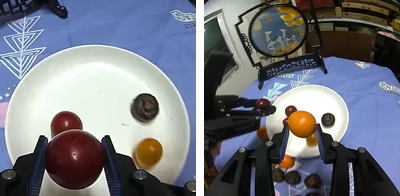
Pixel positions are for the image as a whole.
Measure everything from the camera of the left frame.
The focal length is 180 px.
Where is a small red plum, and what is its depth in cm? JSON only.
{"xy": [65, 122], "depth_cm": 21.4}
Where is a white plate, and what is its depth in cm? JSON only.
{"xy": [93, 73], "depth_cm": 29.3}
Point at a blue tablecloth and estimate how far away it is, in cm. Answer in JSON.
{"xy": [120, 21], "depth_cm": 38.1}
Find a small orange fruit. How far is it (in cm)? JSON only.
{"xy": [148, 152], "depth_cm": 19.6}
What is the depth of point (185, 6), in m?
0.421
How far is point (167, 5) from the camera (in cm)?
41.5
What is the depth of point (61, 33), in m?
0.367
